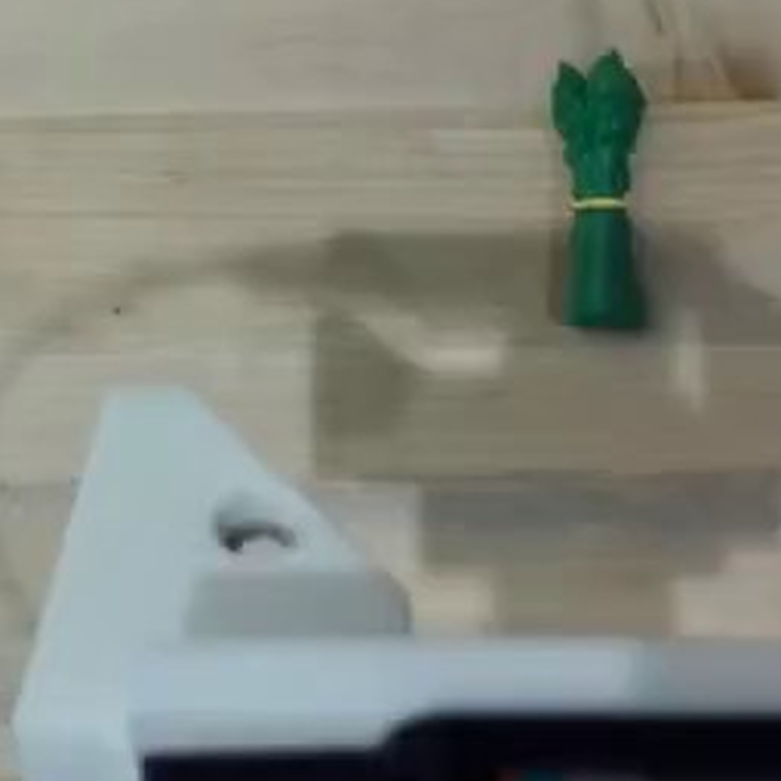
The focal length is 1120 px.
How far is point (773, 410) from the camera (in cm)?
41.2
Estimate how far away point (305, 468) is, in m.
0.42
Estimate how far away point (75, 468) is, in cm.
42.0
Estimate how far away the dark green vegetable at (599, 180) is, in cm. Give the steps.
Real size: about 9.7 cm
Edges: (596, 57), (604, 330)
Size in pixels = sqrt((604 - 596)^2 + (330 - 57)^2) = 273 px
Depth = focal length * real size / size in pixels = 1120 * 9.7 / 273 = 39.8 cm
